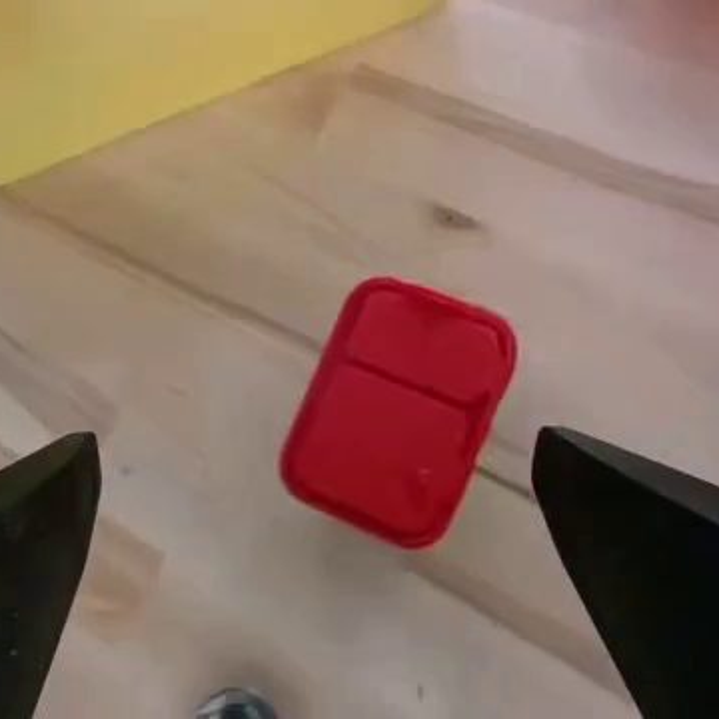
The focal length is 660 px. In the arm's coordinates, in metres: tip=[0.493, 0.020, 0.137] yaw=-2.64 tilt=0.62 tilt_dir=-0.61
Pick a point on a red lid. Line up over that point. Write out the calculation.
Red lid: pixel (414, 376)
Spot straight below the gripper: (386, 472)
Offset right in the picture ~ 0.008 m
Offset up in the picture ~ 0.025 m
Picture right, in the arm's axes = (cos(yaw), sin(yaw)) = (cos(-2.64), sin(-2.64)) = (-0.877, -0.481)
Picture up, in the arm's axes = (-sin(yaw), cos(yaw)) = (0.481, -0.877)
Move = offset right * picture right + offset up * picture up = 0.008 * (-0.877, -0.481) + 0.025 * (0.481, -0.877) = (0.005, -0.026) m
Goal = tip + move = (0.493, 0.020) + (0.005, -0.026) = (0.498, -0.006) m
Distance to move = sqrt(0.005**2 + (-0.026)**2) = 0.026 m
Lined up before the move (within 0.02 m)? 0.026 >= 0.02, so no
